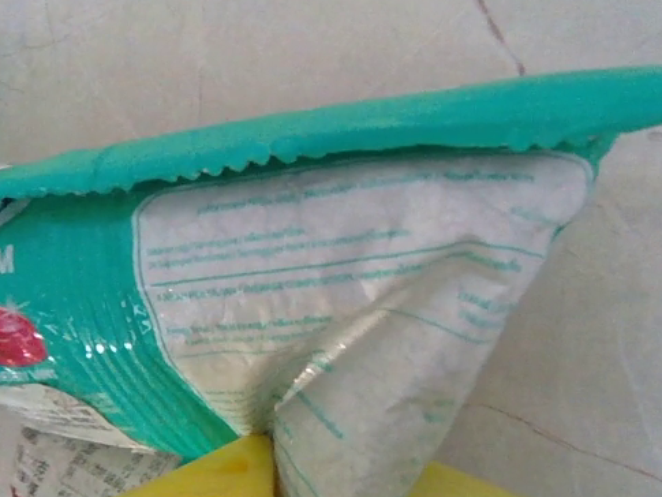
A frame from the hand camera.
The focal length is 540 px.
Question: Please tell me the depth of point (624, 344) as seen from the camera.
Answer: Maybe 98 mm.

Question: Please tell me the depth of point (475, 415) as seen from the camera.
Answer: Maybe 109 mm.

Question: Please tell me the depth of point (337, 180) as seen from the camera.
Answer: Maybe 62 mm.

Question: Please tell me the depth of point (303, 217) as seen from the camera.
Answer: Maybe 63 mm.

